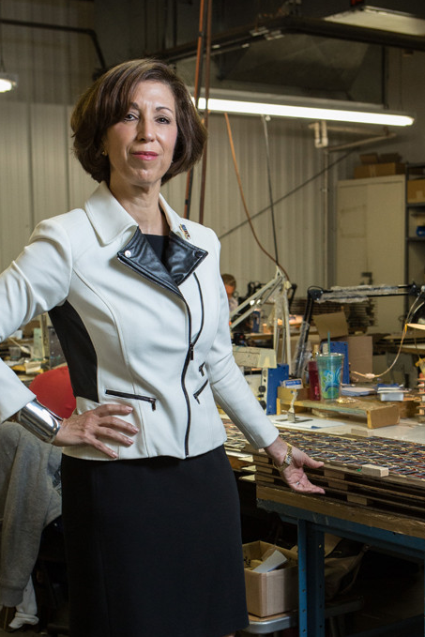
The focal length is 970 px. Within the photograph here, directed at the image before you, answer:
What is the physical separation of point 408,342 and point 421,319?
3713 millimetres

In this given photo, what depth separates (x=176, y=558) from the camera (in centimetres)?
172

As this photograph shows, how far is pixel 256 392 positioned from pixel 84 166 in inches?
64.3

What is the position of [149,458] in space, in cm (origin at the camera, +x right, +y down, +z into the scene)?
(-11, 25, 169)

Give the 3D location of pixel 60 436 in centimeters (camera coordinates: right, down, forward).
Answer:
(-26, 20, 167)

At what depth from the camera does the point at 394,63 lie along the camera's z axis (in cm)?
932

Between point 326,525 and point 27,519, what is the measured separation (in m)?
0.95

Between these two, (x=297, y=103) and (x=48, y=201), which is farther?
(x=48, y=201)

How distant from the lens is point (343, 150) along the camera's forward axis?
9.56 metres

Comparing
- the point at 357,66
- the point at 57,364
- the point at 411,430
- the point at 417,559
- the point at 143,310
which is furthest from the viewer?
the point at 357,66

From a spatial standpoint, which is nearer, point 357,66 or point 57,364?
point 57,364

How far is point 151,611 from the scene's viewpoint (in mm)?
1688

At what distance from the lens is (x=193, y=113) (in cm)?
183

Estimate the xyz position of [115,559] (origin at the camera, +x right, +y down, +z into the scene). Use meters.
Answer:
(-0.17, 0.43, 1.68)

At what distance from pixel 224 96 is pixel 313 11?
66.8 inches

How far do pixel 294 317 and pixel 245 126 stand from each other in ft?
14.3

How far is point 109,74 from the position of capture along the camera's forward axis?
175 cm

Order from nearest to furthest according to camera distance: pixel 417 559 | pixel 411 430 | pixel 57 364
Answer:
pixel 417 559
pixel 411 430
pixel 57 364

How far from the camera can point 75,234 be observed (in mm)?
1698

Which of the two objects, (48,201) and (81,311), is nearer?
(81,311)

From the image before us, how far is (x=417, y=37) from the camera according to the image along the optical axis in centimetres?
642

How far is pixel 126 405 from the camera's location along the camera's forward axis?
5.45 ft

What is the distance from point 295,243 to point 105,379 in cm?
775
